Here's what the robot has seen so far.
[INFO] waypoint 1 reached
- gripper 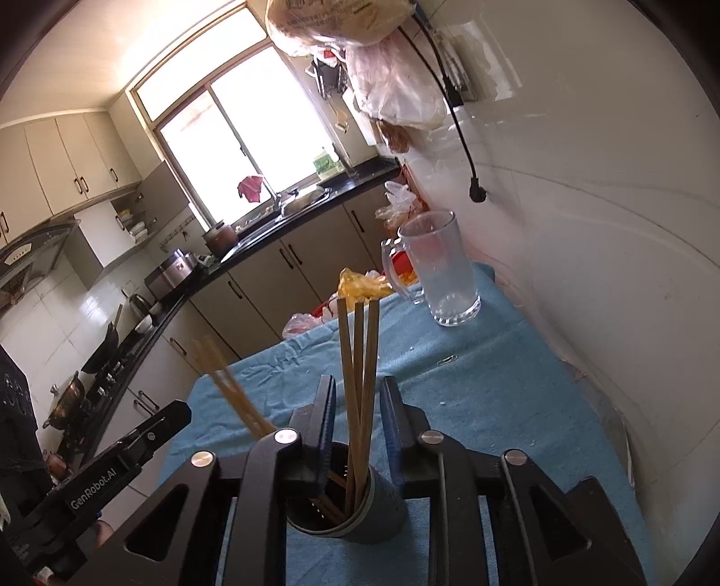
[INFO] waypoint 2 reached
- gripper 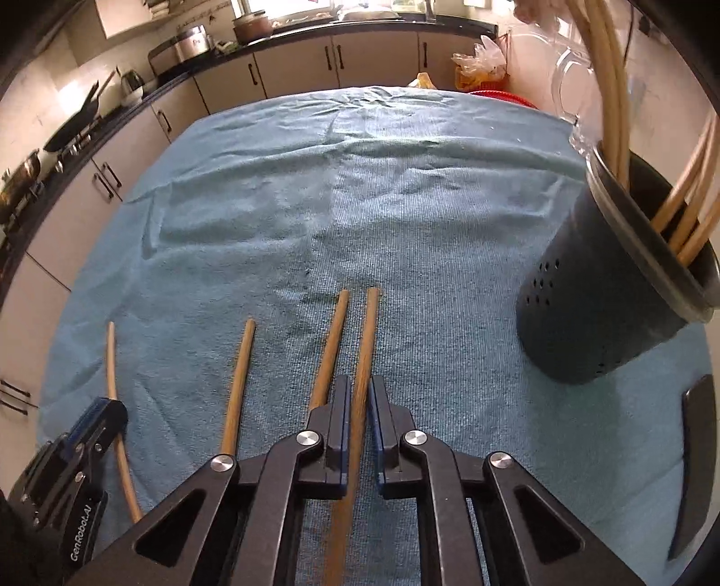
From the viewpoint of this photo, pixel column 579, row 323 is three inches away.
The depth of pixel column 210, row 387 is five inches.
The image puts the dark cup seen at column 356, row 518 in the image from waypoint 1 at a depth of six inches.
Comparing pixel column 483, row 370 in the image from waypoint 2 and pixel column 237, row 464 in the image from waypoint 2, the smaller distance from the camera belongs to pixel column 237, row 464 in the image from waypoint 2.
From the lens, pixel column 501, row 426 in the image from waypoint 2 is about four inches away.
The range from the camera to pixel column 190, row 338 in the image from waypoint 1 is fifty-five inches.
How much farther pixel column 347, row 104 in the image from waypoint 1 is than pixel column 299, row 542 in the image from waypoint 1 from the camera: forty-two inches.
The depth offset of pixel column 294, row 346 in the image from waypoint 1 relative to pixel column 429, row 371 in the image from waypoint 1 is eight inches.
